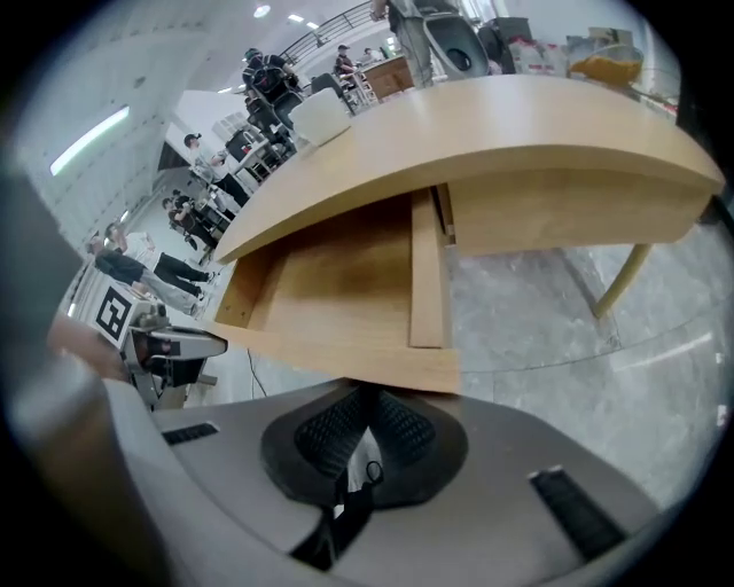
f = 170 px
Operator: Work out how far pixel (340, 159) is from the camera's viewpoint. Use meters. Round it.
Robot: roughly 0.16 meters
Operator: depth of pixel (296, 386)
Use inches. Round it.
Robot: roughly 23 inches
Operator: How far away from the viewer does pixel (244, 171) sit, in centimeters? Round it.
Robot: roughly 254 centimeters
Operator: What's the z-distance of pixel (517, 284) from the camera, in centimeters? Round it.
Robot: roughly 39 centimeters
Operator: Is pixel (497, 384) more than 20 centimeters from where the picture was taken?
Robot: yes
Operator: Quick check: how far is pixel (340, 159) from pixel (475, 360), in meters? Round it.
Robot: roughly 0.48 meters
